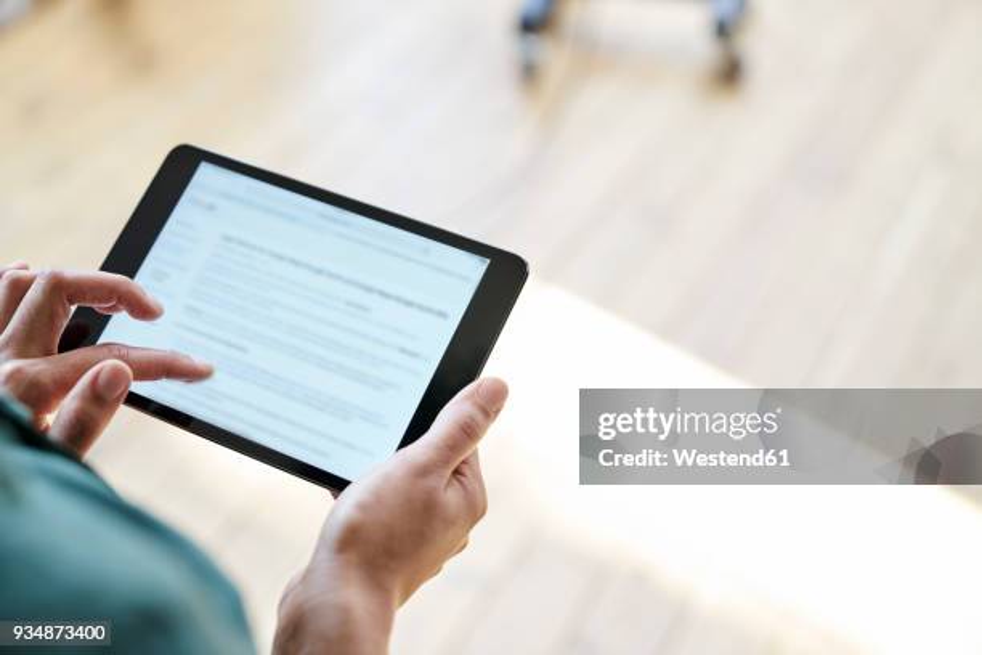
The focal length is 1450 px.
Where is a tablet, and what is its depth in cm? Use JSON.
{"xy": [302, 313], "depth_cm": 67.8}
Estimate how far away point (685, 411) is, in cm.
92.2
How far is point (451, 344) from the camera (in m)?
0.656
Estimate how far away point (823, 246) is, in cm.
101.3
